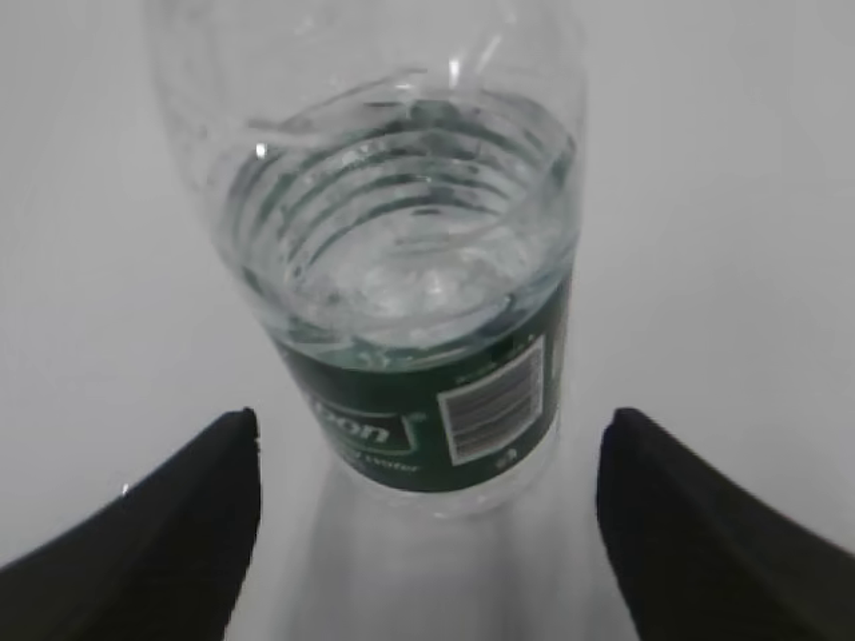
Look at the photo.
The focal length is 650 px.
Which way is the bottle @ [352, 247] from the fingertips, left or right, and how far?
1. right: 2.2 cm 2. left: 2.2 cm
2
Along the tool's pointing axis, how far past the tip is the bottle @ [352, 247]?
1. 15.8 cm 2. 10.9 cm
2
